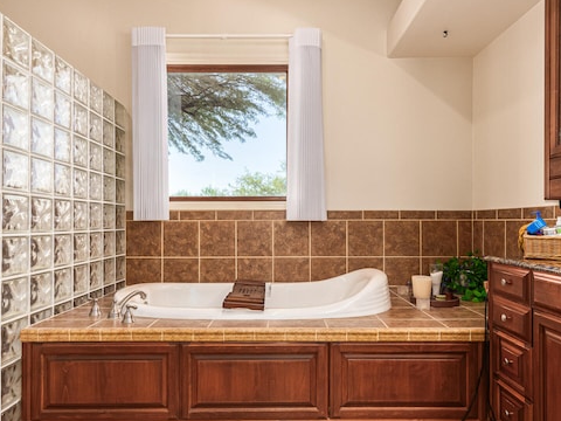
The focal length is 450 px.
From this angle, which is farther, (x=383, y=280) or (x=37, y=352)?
(x=383, y=280)

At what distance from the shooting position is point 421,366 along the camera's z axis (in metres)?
2.17

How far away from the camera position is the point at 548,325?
1.61m

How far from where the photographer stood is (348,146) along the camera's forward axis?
11.1 feet

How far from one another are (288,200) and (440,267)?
46.1 inches

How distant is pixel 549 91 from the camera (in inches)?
77.2

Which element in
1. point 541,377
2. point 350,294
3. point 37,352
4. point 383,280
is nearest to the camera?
point 541,377

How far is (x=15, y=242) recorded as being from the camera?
81.0 inches

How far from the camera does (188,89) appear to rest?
3401 millimetres

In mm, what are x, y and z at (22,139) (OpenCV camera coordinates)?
(-1197, -327, 2114)

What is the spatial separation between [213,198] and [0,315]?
168 cm

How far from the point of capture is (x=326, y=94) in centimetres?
339

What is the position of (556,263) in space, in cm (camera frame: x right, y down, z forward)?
(105, 20, 170)

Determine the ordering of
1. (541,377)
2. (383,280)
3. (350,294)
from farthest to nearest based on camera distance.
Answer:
(350,294)
(383,280)
(541,377)

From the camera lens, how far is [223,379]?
216cm

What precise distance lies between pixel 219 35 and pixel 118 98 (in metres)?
0.88

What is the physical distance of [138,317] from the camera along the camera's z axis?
7.78ft

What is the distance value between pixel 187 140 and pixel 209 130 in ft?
0.61

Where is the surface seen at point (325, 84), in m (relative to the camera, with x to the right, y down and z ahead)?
(0.34, -0.94, 3.39)

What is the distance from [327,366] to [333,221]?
139 cm

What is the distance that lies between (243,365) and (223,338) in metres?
0.16

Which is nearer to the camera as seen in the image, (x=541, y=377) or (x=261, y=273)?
(x=541, y=377)

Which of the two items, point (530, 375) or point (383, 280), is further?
point (383, 280)
